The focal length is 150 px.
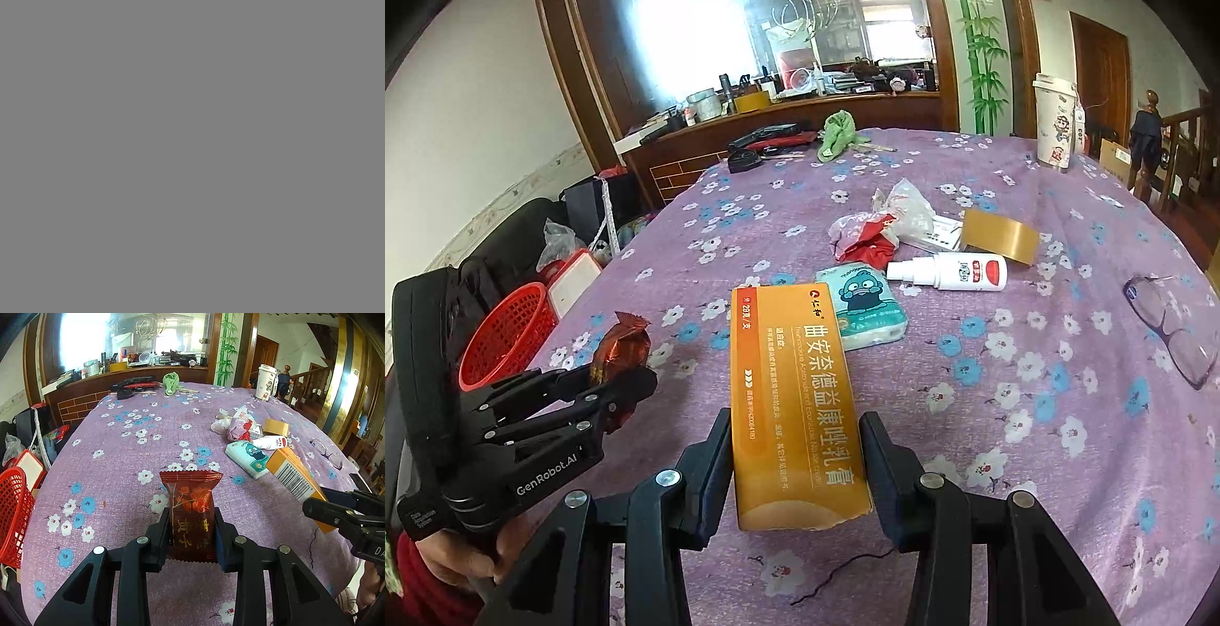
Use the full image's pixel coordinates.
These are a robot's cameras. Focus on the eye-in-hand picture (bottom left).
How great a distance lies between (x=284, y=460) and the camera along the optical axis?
12.0cm

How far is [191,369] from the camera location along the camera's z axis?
716mm

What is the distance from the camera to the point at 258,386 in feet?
1.86

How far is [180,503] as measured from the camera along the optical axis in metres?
0.10

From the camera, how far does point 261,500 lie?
18.8 centimetres

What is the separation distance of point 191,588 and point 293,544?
0.14 metres

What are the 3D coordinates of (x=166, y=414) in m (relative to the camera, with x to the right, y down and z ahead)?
(-0.064, -0.147, 0.351)

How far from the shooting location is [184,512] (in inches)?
3.83

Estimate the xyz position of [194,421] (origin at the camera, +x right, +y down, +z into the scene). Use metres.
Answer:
(0.007, -0.122, 0.334)

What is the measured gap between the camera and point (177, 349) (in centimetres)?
72.4

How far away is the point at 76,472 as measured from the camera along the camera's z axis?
7.52 inches

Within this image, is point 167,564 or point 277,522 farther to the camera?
point 277,522

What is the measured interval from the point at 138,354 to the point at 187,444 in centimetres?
86.2

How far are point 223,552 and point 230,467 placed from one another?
172mm

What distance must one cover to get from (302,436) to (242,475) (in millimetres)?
327

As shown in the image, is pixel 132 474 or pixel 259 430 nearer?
pixel 132 474

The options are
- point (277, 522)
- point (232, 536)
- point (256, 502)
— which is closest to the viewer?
point (232, 536)
